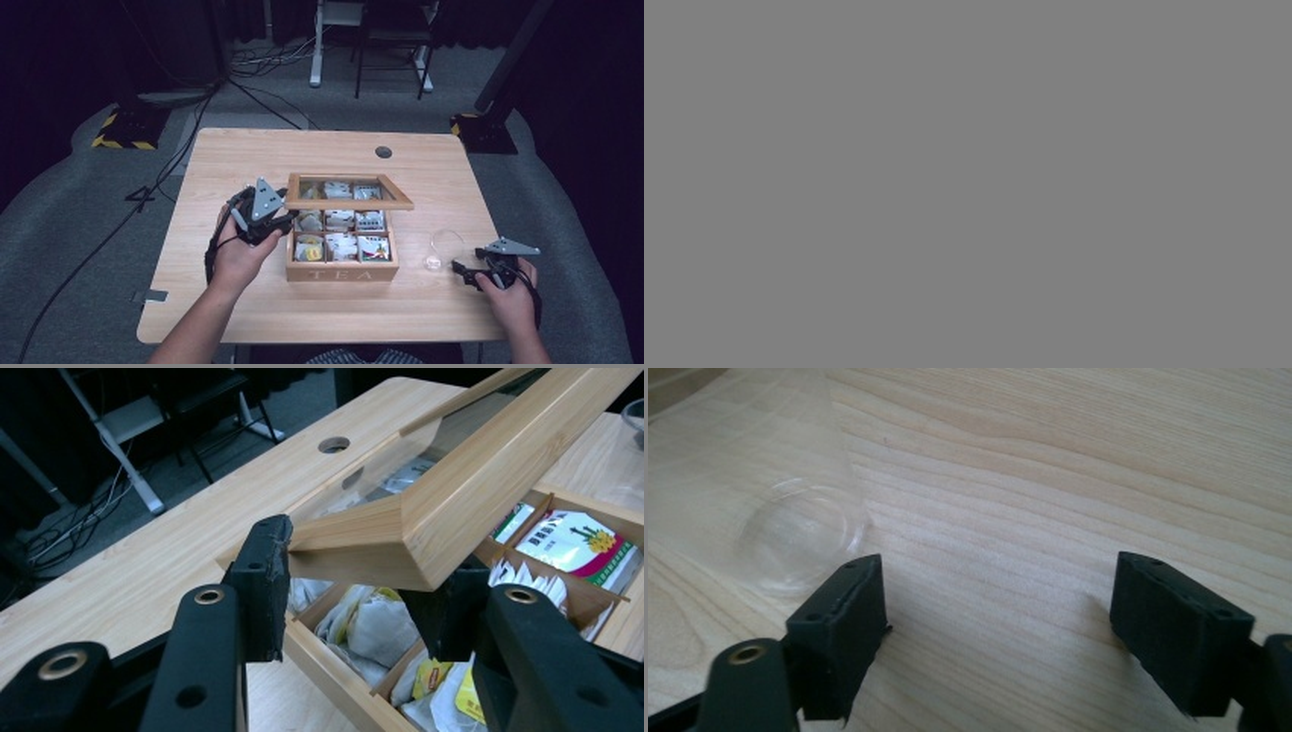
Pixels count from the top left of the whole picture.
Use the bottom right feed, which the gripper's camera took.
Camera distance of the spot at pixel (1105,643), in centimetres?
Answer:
10.0
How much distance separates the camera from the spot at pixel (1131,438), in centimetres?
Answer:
14.4
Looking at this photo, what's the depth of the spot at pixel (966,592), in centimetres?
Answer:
10.9
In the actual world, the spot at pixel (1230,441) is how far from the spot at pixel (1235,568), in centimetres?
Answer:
6.6
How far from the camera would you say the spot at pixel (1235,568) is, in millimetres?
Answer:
112
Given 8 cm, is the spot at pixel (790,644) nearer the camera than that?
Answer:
yep
